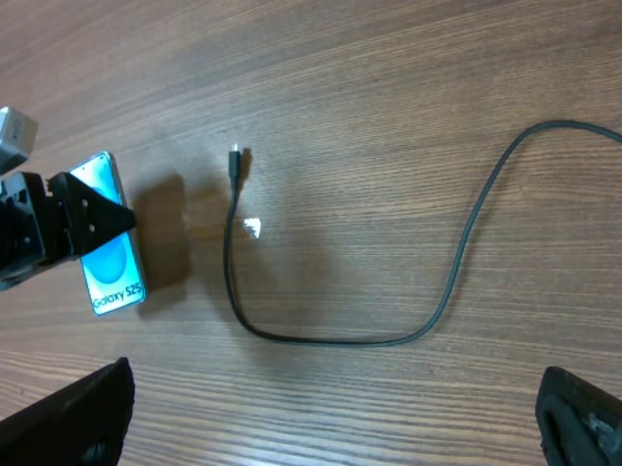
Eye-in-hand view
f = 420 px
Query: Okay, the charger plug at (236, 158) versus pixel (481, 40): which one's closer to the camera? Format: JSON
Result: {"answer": "pixel (481, 40)"}
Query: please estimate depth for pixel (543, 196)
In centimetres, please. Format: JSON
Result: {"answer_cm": 26.7}
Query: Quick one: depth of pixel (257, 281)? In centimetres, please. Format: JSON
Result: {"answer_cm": 36.9}
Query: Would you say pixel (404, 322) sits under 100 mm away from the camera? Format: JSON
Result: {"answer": false}
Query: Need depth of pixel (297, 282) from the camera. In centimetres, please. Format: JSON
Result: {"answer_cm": 34.9}
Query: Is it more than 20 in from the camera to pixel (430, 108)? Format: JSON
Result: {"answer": false}
